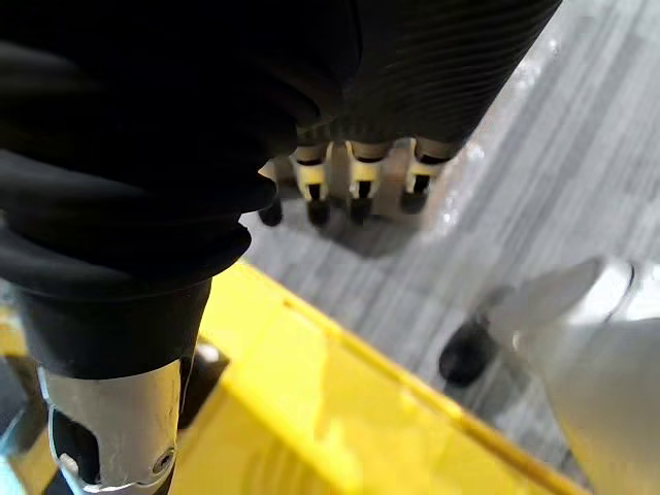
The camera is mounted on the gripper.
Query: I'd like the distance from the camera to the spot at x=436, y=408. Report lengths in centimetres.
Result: 34.3 cm
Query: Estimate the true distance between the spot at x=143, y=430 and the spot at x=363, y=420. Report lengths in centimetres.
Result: 34.2 cm
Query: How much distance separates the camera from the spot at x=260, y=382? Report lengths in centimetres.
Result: 40.0 cm
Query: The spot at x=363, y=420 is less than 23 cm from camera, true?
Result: no
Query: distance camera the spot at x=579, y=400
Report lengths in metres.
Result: 0.196 m
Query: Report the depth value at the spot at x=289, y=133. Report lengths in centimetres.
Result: 6.4 cm
